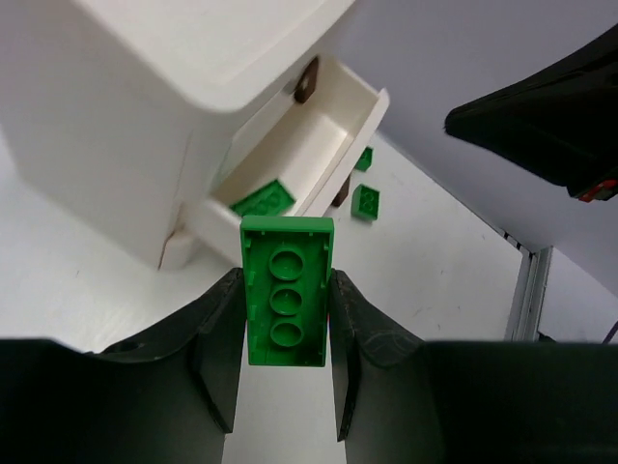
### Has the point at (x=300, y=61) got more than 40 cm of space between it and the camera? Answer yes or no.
No

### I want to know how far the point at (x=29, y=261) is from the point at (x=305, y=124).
31.8 cm

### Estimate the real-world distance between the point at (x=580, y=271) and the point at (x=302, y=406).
59.1 cm

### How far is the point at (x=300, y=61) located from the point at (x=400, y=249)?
34.8 cm

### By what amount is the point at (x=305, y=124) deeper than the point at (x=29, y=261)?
9.9 cm

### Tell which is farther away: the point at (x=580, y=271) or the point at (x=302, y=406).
The point at (x=580, y=271)

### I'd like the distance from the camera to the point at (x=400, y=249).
53.7 cm

